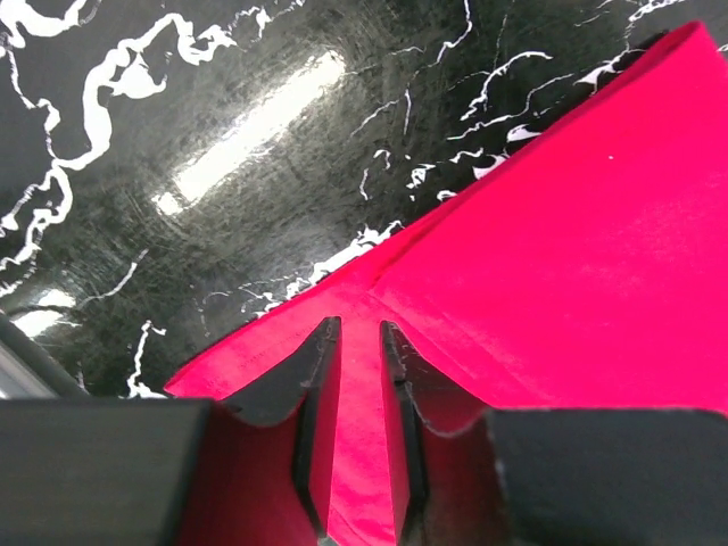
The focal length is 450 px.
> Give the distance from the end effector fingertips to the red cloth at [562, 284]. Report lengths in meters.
The gap is 0.106 meters.
